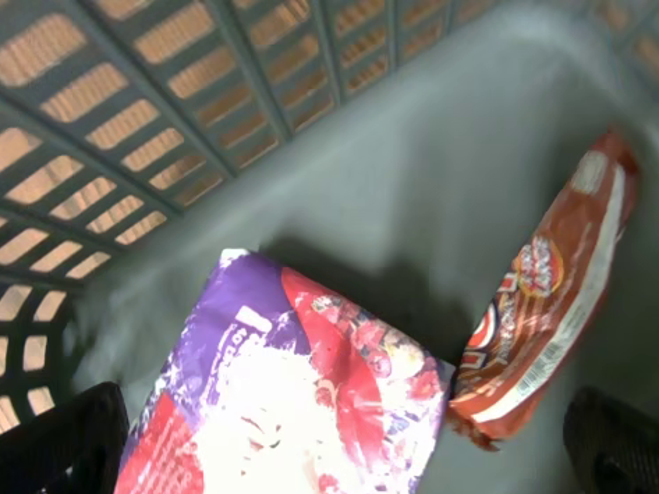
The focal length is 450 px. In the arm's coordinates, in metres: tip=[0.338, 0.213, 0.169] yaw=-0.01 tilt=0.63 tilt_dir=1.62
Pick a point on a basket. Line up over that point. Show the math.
Basket: pixel (172, 152)
Going straight down, the gripper lands at: (349, 370)
Gap right in the picture: about -0.080 m
Gap up in the picture: about 0.093 m
Picture right, in the arm's axes = (cos(yaw), sin(yaw)) = (cos(-0.01), sin(-0.01)) = (1.000, -0.010)
Picture up, in the arm's axes = (-sin(yaw), cos(yaw)) = (0.010, 1.000)
Move = gap right * picture right + gap up * picture up = -0.080 * (1.000, -0.010) + 0.093 * (0.010, 1.000) = (-0.079, 0.094) m
Goal = tip + move = (0.338, 0.213) + (-0.079, 0.094) = (0.259, 0.307) m
Length of the move = sqrt((-0.079)^2 + 0.094^2) = 0.123 m
Lined up before the move (within 0.02 m)? 0.123 >= 0.02, so no
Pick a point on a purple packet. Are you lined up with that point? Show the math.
Purple packet: pixel (284, 397)
Going straight down, the gripper lands at: (349, 370)
Gap right in the picture: about -0.026 m
Gap up in the picture: about -0.011 m
Picture right, in the arm's axes = (cos(yaw), sin(yaw)) = (cos(-0.01), sin(-0.01)) = (1.000, -0.010)
Picture up, in the arm's axes = (-sin(yaw), cos(yaw)) = (0.010, 1.000)
Move = gap right * picture right + gap up * picture up = -0.026 * (1.000, -0.010) + (-0.011) * (0.010, 1.000) = (-0.026, -0.011) m
Goal = tip + move = (0.338, 0.213) + (-0.026, -0.011) = (0.312, 0.202) m
Length of the move = sqrt((-0.026)^2 + (-0.011)^2) = 0.028 m
Lined up (within 0.02 m)? 0.028 >= 0.02, so no
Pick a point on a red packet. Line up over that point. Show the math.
Red packet: pixel (551, 327)
Going straight down, the gripper lands at: (349, 370)
Gap right in the picture: about 0.097 m
Gap up in the picture: about 0.018 m
Picture right, in the arm's axes = (cos(yaw), sin(yaw)) = (cos(-0.01), sin(-0.01)) = (1.000, -0.010)
Picture up, in the arm's axes = (-sin(yaw), cos(yaw)) = (0.010, 1.000)
Move = gap right * picture right + gap up * picture up = 0.097 * (1.000, -0.010) + 0.018 * (0.010, 1.000) = (0.097, 0.017) m
Goal = tip + move = (0.338, 0.213) + (0.097, 0.017) = (0.435, 0.230) m
Length of the move = sqrt(0.097^2 + 0.017^2) = 0.098 m
Lined up before the move (within 0.02 m)? 0.098 >= 0.02, so no
